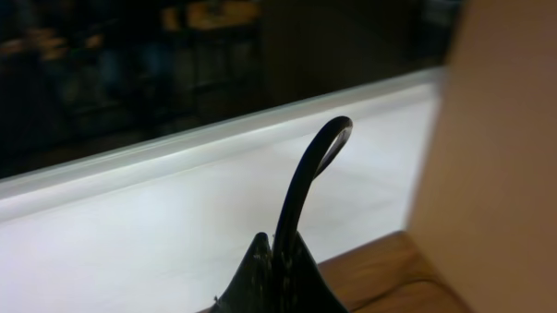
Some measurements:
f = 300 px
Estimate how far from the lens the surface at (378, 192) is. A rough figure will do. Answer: 0.61 m
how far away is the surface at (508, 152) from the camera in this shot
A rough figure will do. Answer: 0.42 m
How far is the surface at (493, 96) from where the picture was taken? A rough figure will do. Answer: 0.42 m
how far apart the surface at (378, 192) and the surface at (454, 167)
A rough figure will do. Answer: 0.15 m
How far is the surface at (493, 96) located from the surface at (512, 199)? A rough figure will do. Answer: 0.15 m
